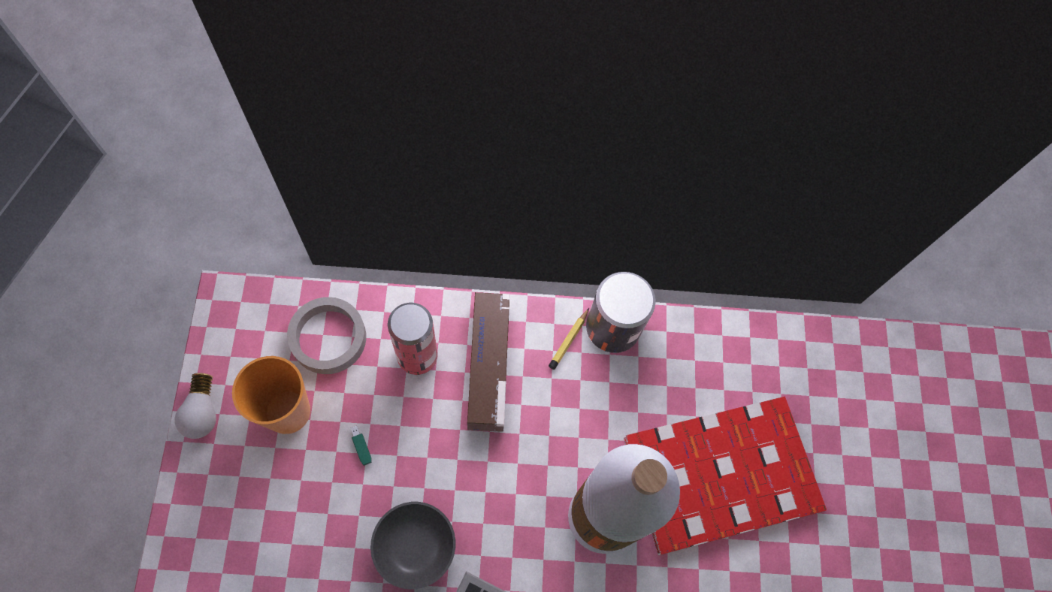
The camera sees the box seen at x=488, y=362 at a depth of 108 centimetres.
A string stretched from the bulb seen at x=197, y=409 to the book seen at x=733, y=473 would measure 67 centimetres.
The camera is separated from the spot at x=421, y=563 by 102 centimetres.
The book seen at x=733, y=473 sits 107 centimetres from the camera.
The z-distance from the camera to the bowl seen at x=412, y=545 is 103 centimetres.
